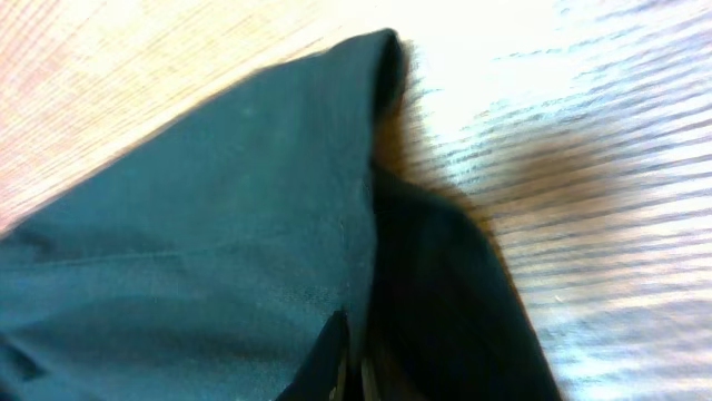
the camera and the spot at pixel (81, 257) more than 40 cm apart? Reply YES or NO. NO.
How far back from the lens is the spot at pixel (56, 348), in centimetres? 23.6
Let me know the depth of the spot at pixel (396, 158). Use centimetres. 13.5
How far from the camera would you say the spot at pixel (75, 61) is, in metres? 0.205
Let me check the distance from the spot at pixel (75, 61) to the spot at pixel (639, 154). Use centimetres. 27.1
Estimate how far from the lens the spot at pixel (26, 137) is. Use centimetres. 23.6
